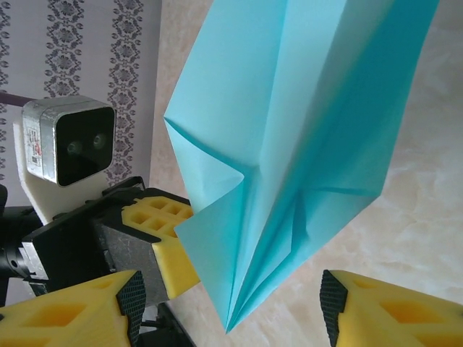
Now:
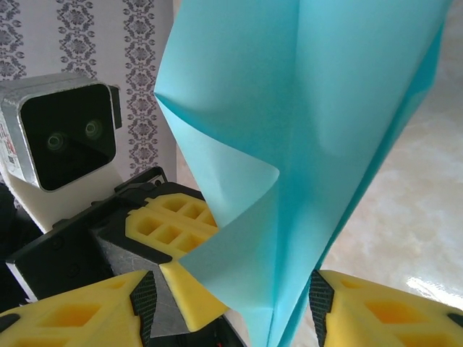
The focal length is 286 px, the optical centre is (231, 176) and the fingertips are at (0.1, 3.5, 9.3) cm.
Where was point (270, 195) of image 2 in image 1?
[235, 191]
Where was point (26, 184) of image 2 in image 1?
[41, 181]
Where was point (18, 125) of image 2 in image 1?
[52, 134]
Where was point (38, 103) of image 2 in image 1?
[68, 119]
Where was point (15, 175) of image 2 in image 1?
[33, 172]
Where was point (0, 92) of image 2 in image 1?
[39, 109]
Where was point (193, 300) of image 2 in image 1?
[174, 272]
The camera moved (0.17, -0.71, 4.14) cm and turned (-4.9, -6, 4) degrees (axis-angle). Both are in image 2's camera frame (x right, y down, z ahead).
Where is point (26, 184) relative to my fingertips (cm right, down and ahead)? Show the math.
Same point in image 1: (41, 181)
Lens distortion: small
With the camera's turn undone = (41, 181) rotated by (4.9, 6, -4) degrees = (81, 168)
Disparity in x = 81 − 26 = 55 px
Pixels from centre = 81 − 231 = -150 px
Depth = (focal length × move right − pixels from centre × move ahead) / disparity = (286 × 0.17 − (-150) × 4.14) / 55 = (48.62 − (-621)) / 55 = 669.62 / 55 = 12.2 cm
Right of the camera ≈ -8.9 cm
Down from the camera ≈ 0.4 cm
Offset = (right, down, depth) − fingertips = (-8.9, 0.4, 12.2) − (0.1, 3.5, 9.3) = (-9.0, -3.1, 2.9) cm
Would the fingertips close on that exact spot? no
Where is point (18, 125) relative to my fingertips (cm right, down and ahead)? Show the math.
Same point in image 1: (52, 134)
Lens distortion: small
With the camera's turn undone = (52, 134) rotated by (4.9, 6, -4) degrees = (86, 123)
Disparity in x = 86 − 18 = 68 px
Pixels from centre = 86 − 231 = -145 px
Depth = (focal length × move right − pixels from centre × move ahead) / disparity = (286 × 0.17 − (-145) × 4.14) / 68 = (48.62 − (-600.3)) / 68 = 648.92 / 68 = 9.5 cm
Right of the camera = (x − centre x) × depth / focal length = (18 − 231) × 9.5 / 286 = -7.1 cm
Down from the camera = (y − centre y) × depth / focal length = (125 − 176) × 9.5 / 286 = -1.7 cm
Offset = (right, down, depth) − fingertips = (-7.1, -1.7, 9.5) − (0.1, 3.5, 9.3) = (-7.2, -5.2, 0.2) cm
Would the fingertips close on that exact spot? no
